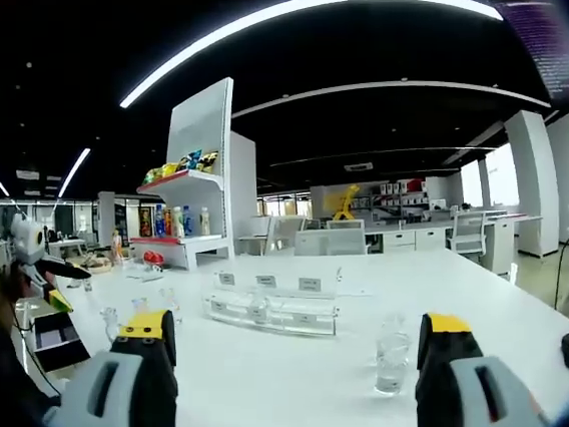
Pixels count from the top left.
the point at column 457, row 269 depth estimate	0.593 m.
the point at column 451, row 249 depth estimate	1.956 m.
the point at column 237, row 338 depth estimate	0.387 m.
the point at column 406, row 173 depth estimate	5.195 m.
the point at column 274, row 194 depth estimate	5.740 m.
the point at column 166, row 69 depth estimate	1.571 m.
